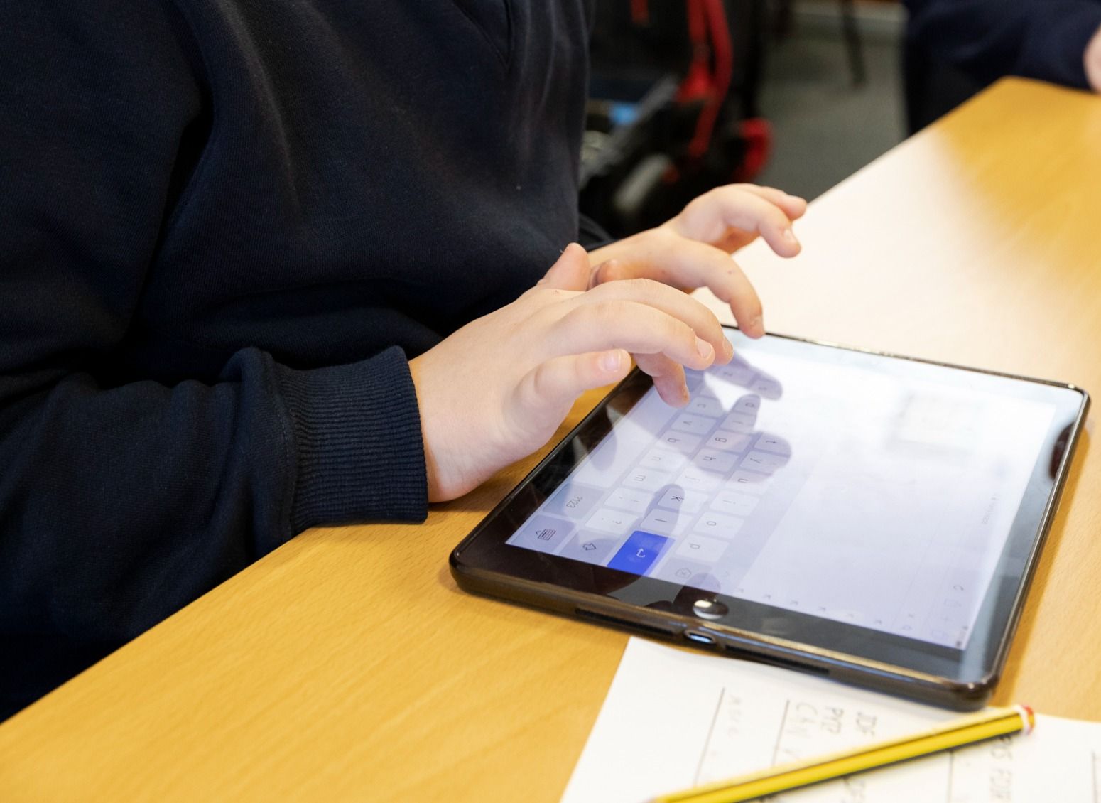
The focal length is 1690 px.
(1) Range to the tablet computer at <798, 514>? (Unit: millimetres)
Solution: 518
